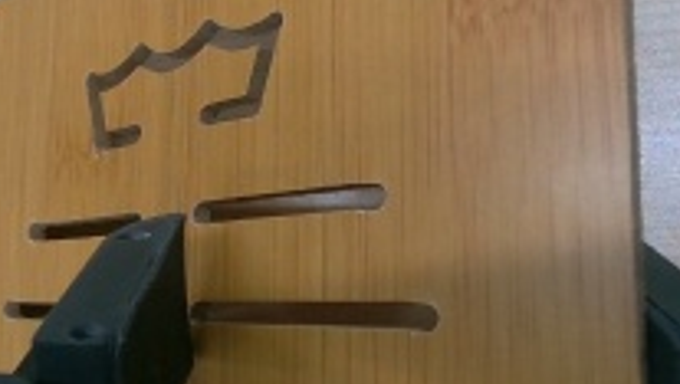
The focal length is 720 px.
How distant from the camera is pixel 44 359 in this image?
69 millimetres

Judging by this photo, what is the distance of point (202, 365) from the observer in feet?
0.314

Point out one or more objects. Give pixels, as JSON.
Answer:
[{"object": "bamboo board", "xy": [320, 241]}]

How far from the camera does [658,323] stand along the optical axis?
0.073 metres

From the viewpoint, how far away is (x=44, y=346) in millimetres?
69

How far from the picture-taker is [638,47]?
0.137 m

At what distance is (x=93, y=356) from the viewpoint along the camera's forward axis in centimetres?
6.9

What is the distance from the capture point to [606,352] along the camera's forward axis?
0.069 meters
